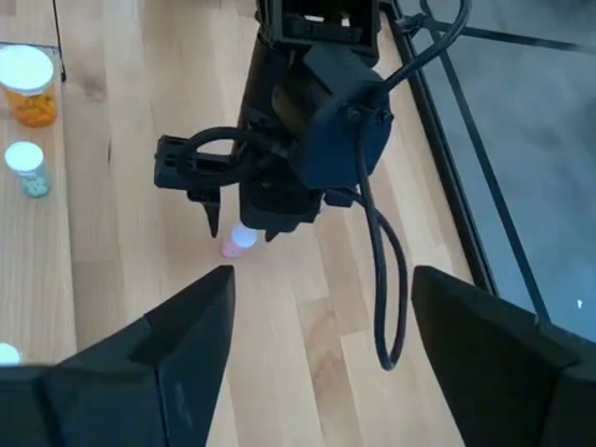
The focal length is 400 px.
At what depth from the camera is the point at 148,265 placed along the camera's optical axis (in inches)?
16.75

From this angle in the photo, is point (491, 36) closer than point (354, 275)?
No

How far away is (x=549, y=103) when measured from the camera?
8.425 feet

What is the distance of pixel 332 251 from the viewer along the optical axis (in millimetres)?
523

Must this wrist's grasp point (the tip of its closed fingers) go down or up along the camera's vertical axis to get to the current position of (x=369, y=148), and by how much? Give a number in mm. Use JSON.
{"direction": "up", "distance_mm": 65}

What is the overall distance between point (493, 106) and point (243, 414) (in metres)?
2.407

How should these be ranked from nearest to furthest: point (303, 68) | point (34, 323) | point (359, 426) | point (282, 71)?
point (303, 68), point (282, 71), point (34, 323), point (359, 426)

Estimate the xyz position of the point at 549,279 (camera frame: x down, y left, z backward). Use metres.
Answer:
(0.282, -1.251, -2.036)

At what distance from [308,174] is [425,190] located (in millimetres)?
419

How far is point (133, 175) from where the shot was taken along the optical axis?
451 millimetres

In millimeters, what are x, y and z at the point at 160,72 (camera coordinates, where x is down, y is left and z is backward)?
(-195, 177, -508)

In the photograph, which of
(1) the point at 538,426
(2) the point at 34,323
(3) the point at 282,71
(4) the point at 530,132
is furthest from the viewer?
(4) the point at 530,132

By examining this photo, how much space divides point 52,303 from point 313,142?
0.271 meters

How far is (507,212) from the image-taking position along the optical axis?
2.073 metres

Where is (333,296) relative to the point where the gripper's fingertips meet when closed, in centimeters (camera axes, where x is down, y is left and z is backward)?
(7.2, -3.7, -39.3)

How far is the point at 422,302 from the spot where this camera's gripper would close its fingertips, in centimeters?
2.6

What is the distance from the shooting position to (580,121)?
263.5 centimetres

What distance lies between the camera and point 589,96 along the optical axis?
2780 millimetres

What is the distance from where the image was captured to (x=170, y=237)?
44.4 cm

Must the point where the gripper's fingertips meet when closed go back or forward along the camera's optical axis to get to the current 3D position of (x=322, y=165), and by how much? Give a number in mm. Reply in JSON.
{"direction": "forward", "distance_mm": 143}

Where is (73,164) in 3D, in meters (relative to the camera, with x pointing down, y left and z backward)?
(-0.065, 0.246, -0.428)

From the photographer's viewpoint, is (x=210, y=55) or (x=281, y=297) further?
(x=210, y=55)

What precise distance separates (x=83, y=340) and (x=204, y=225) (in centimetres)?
17.2

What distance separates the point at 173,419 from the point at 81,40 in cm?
54.2

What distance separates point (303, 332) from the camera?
47.1 cm

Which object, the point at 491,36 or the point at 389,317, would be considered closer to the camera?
the point at 389,317

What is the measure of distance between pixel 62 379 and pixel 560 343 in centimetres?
7.4
